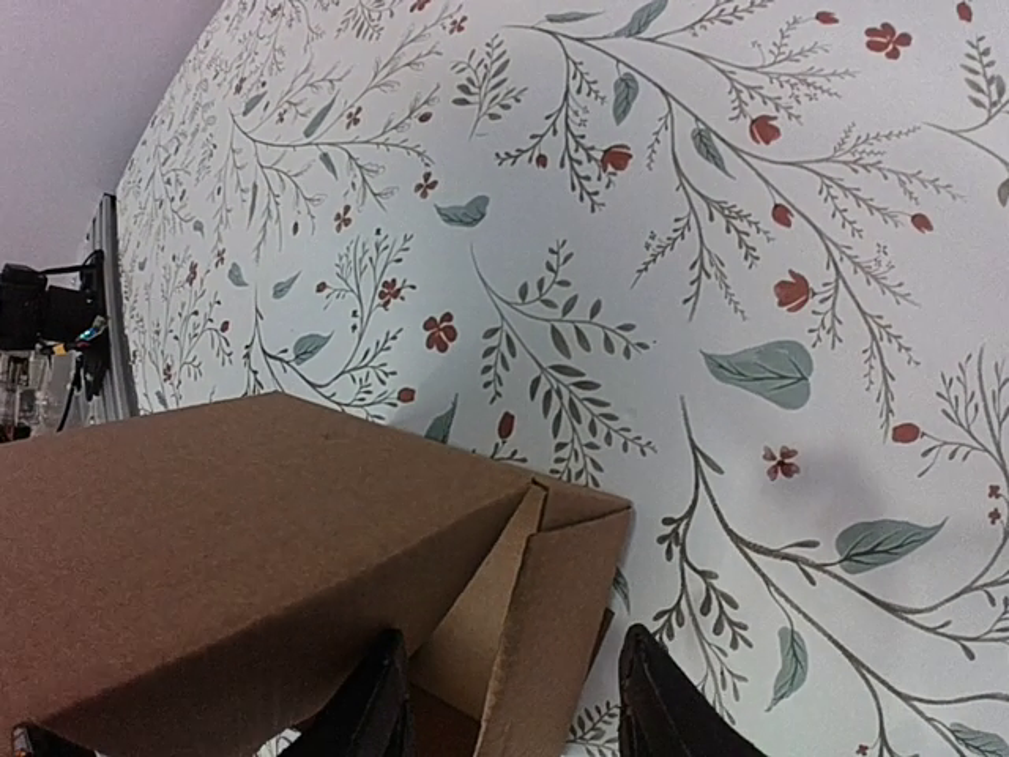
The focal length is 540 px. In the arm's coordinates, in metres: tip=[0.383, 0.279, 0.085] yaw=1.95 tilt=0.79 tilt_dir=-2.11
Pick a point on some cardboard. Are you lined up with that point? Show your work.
Cardboard: at (197, 587)
Spot straight below the gripper: (638, 576)
Error right in the picture ≈ -0.019 m
Error up in the picture ≈ 0.018 m, ignoring height (the point only appears below the landing spot because of the viewpoint)
Picture right, in the arm's axes = (cos(yaw), sin(yaw)) = (cos(1.95), sin(1.95)) = (-0.370, 0.929)
Picture up, in the arm's axes = (-sin(yaw), cos(yaw)) = (-0.929, -0.370)
Move = error right · picture right + error up · picture up = -0.019 · (-0.370, 0.929) + 0.018 · (-0.929, -0.370) = (-0.010, -0.024) m
New position = tip + move = (0.383, 0.279) + (-0.010, -0.024) = (0.373, 0.255) m
Length of the move = √((-0.010)² + (-0.024)²) = 0.026 m
Lined up (within 0.02 m)? 0.026 ≥ 0.02, so no
